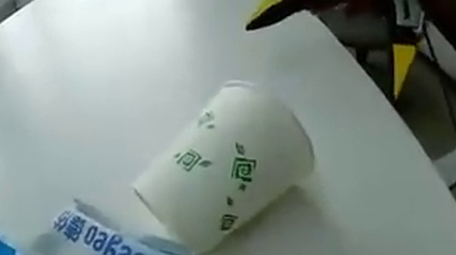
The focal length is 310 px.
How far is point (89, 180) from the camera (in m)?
0.225
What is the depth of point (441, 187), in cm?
19.9
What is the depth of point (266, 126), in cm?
15.7
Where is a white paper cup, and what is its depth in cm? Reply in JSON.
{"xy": [245, 149], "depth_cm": 15.2}
